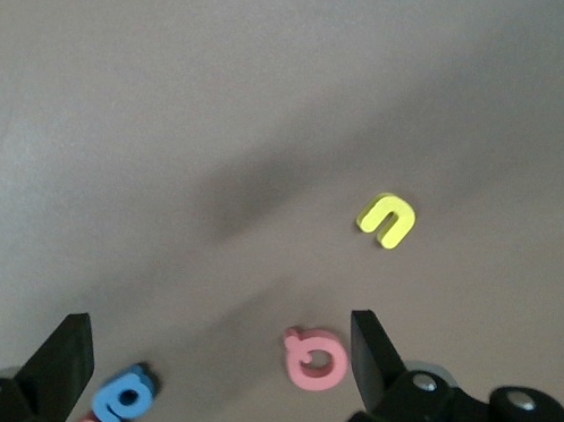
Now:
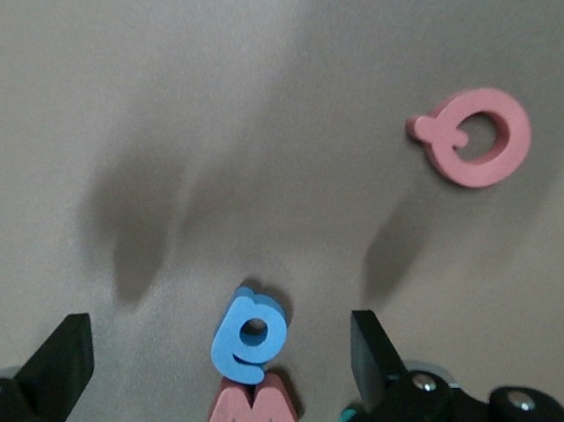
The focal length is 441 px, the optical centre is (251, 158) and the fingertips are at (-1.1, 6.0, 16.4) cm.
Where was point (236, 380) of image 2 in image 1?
[101, 420]
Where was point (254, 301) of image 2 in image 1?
[139, 379]
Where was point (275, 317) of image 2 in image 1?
[147, 396]
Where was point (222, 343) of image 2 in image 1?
[106, 395]
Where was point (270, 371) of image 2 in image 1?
[123, 421]
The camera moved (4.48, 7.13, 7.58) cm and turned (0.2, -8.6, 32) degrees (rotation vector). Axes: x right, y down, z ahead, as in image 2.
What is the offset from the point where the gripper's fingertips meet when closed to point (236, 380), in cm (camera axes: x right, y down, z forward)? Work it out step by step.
Match in image 1: (101, 420)
Lens distortion: small
With the camera's turn undone = (101, 420) rotated by (-0.2, 8.6, -32) degrees = (326, 440)
Parallax in x = 326 - 236 = 90 px
Pixels from centre = 326 - 251 = 75 px
Depth = (focal length × move right - pixels from centre × move ahead) / parallax = (441 × 4.48 - 75 × 7.58) / 90 = (1975.68 - 568.5) / 90 = 1407.18 / 90 = 15.6 cm
Right of the camera = (x - centre x) × depth / focal length = (236 - 251) × 15.6 / 441 = -0.5 cm
Down from the camera = (y - centre y) × depth / focal length = (380 - 158) × 15.6 / 441 = 7.9 cm
From the fingertips = (right, down, depth) - fingertips = (-0.5, 7.9, 15.6) - (-1.1, 6.0, 16.4) = (0.6, 1.9, -0.8) cm
Between the fingers? no
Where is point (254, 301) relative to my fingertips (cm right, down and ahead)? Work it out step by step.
Match in image 1: (139, 379)
Lens distortion: small
With the camera's turn undone = (139, 379) rotated by (-0.2, 8.6, -32) degrees = (337, 387)
Parallax in y = 387 - 301 = 86 px
Pixels from centre = 387 - 158 = 229 px
Depth = (focal length × move down - pixels from centre × move ahead) / parallax = (441 × 7.13 - 229 × 7.58) / 86 = (3144.33 - 1735.82) / 86 = 1408.51 / 86 = 16.4 cm
Right of the camera = (x - centre x) × depth / focal length = (254 - 251) × 16.4 / 441 = 0.1 cm
Down from the camera = (y - centre y) × depth / focal length = (301 - 158) × 16.4 / 441 = 5.3 cm
From the fingertips = (right, down, depth) - fingertips = (0.1, 5.3, 16.4) - (-1.1, 6.0, 16.4) = (1.2, -0.7, 0.0) cm
Between the fingers? yes
